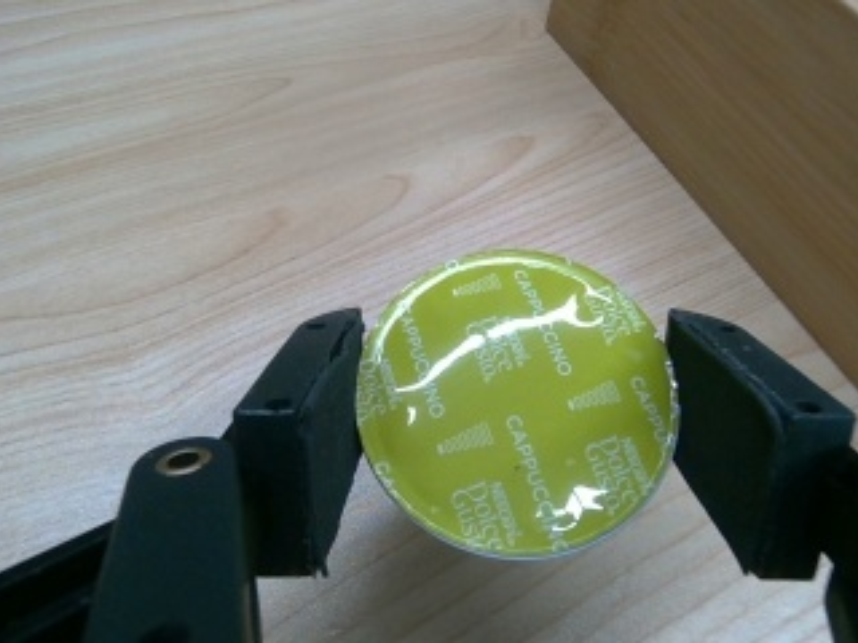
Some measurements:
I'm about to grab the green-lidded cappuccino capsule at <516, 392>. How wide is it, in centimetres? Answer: That'd be about 4.7 centimetres.
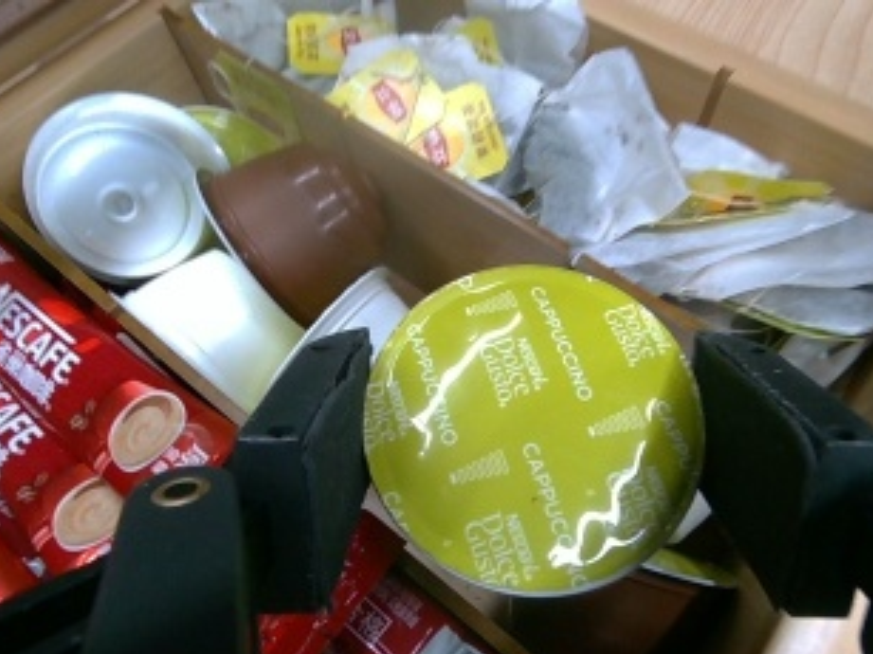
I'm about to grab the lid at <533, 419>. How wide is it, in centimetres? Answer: That'd be about 4.6 centimetres.
